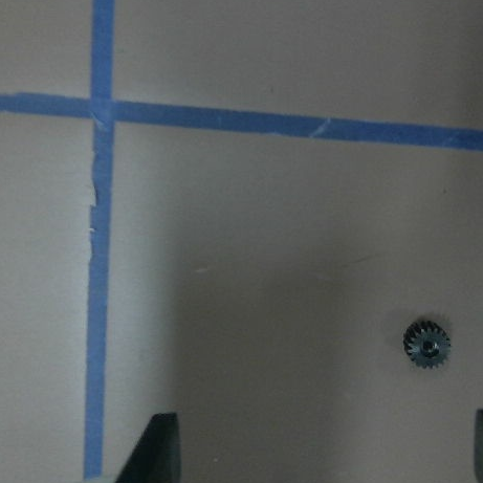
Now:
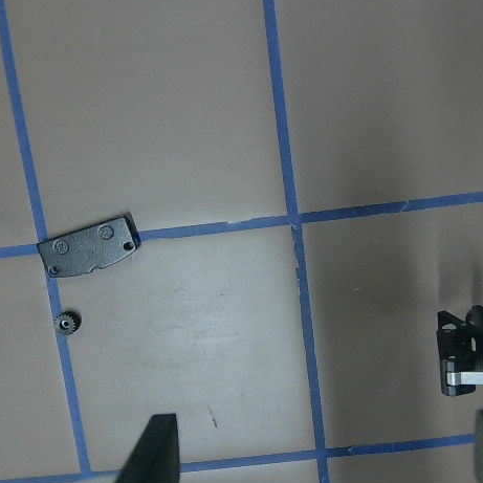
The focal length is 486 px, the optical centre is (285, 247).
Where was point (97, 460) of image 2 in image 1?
out of view
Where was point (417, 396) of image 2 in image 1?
out of view
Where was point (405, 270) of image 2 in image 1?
[302, 254]
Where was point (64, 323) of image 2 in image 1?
out of view
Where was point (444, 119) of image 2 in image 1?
out of view
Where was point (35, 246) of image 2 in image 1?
out of view
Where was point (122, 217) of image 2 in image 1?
out of view
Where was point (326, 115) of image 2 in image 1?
out of view
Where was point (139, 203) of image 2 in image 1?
out of view
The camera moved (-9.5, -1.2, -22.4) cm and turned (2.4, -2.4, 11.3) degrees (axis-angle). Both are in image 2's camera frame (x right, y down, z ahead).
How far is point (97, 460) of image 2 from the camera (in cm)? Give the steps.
Match in image 1: out of view, so can't triangulate
Depth ≈ 49.6 cm
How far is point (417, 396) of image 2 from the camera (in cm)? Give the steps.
Match in image 1: out of view, so can't triangulate
Depth ≈ 48.2 cm
